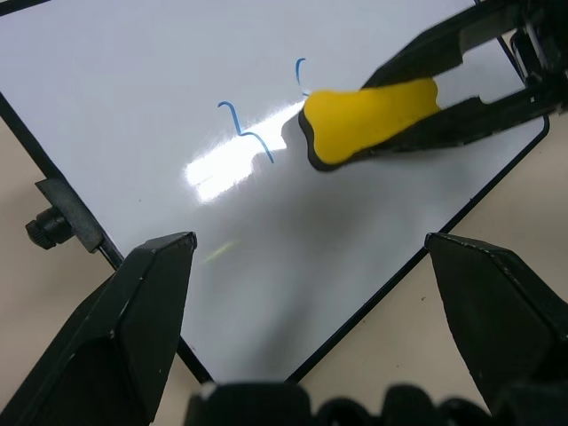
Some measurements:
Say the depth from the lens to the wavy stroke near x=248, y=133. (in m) 0.168 m
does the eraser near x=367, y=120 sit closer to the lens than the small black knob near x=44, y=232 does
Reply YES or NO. NO
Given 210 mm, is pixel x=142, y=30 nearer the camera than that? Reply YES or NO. YES
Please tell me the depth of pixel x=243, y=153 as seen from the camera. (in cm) 16.6 cm
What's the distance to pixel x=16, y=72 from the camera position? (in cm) 13.8 cm
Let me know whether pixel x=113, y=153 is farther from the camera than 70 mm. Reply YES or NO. YES
